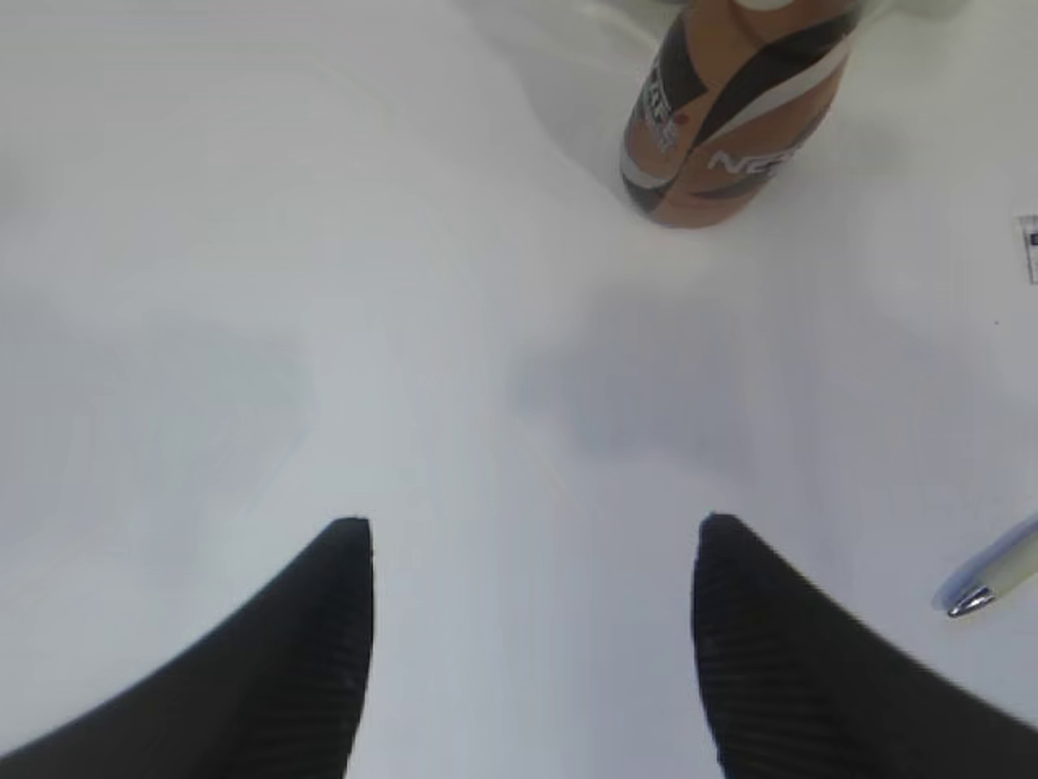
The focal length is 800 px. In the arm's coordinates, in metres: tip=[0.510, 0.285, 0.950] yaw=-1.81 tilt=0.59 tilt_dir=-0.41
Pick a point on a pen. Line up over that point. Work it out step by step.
Pen: pixel (996, 580)
Going straight down, the gripper lands at: (473, 553)
Offset right in the picture: about 0.194 m
Offset up in the picture: about -0.007 m
Picture right, in the arm's axes = (cos(yaw), sin(yaw)) = (cos(-1.81), sin(-1.81)) = (-0.237, -0.972)
Picture up, in the arm's axes = (-sin(yaw), cos(yaw)) = (0.972, -0.237)
Move = offset right * picture right + offset up * picture up = 0.194 * (-0.237, -0.972) + (-0.007) * (0.972, -0.237) = (-0.053, -0.187) m
New position = tip + move = (0.510, 0.285) + (-0.053, -0.187) = (0.457, 0.098) m
Length of the move = sqrt((-0.053)^2 + (-0.187)^2) = 0.194 m
Lined up before the move (within 0.02 m)? 0.194 >= 0.02, so no
